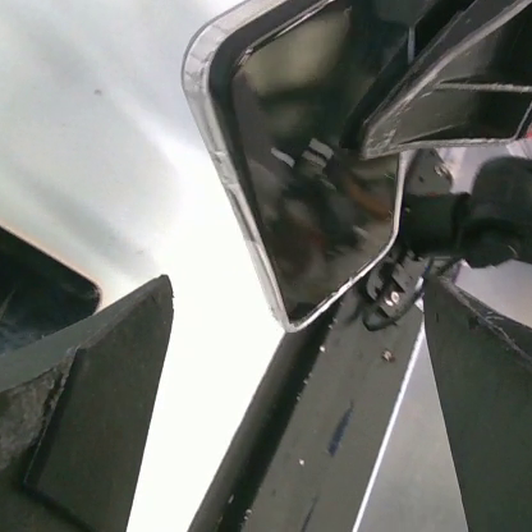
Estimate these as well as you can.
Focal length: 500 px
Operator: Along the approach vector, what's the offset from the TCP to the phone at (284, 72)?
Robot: 3.3 cm
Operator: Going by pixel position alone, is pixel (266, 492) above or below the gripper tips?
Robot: below
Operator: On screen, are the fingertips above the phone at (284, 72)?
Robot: no
